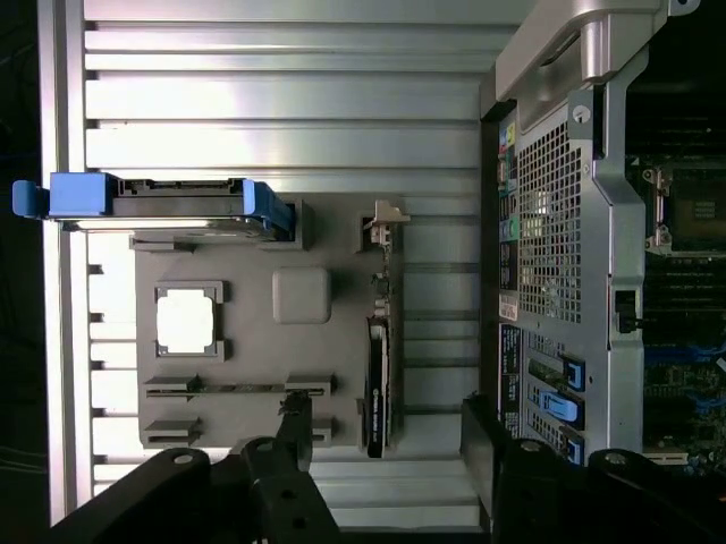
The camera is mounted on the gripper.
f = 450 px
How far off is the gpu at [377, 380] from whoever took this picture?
29.3 cm

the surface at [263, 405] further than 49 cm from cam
nope

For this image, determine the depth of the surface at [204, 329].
34.7 cm

